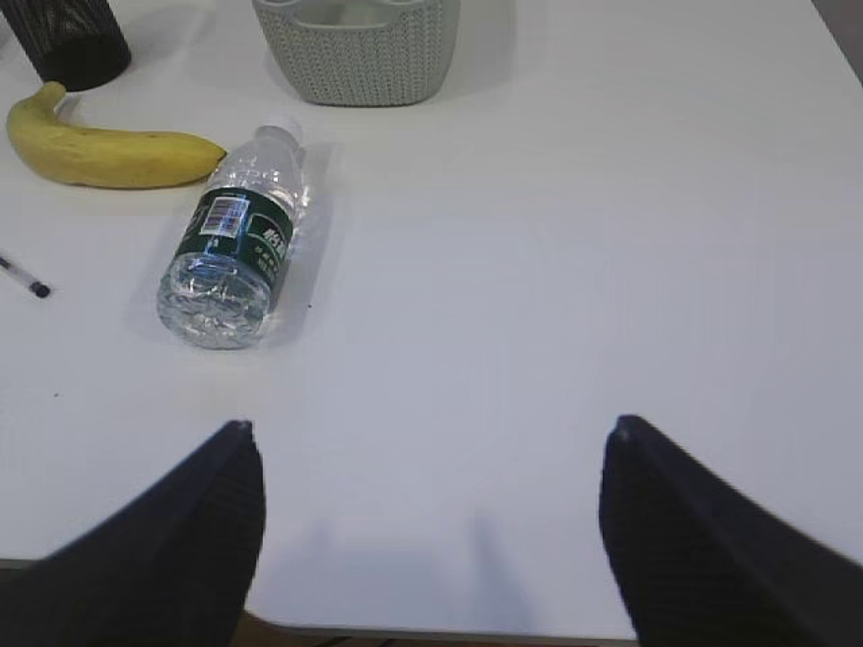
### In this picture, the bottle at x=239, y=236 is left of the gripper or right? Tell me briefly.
Left, judging by the image.

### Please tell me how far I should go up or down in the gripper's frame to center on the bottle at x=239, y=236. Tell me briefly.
Move 5.3 cm down.

